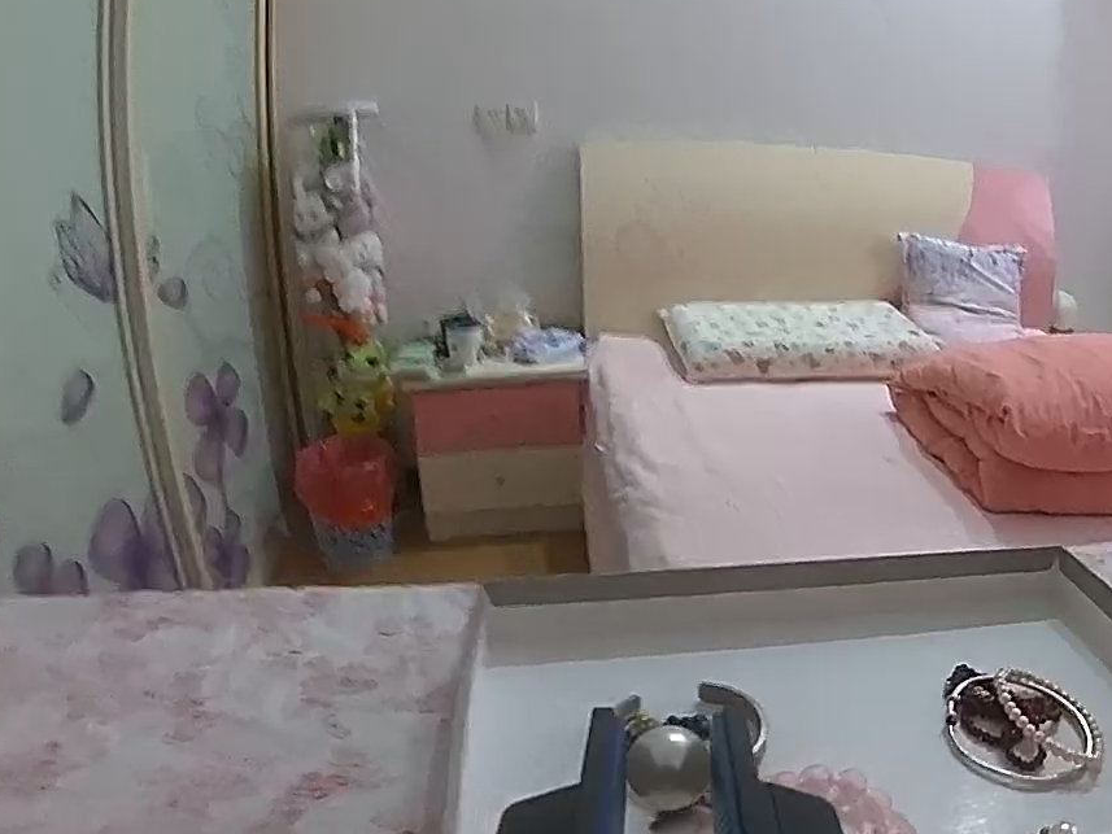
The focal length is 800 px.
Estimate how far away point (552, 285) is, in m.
2.20
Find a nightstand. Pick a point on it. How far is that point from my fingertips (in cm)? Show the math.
Where the fingertips would meet: pixel (666, 746), depth: about 13.1 cm
Nightstand: pixel (493, 433), depth: about 199.2 cm
Forward = object depth - fingertip depth = 199.2 - 13.1 = 186.1 cm
Right of the fingertips: about -44.4 cm
Down from the fingertips: about -30.1 cm
Straight-line distance = sqrt(forward^2 + right^2 + down^2) = sqrt(186.1^2 + (-44.4)^2 + (-30.1)^2) = 193.7 cm
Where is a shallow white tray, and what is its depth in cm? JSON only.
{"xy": [847, 650], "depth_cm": 39.2}
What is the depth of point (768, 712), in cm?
34.8
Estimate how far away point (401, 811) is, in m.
0.29
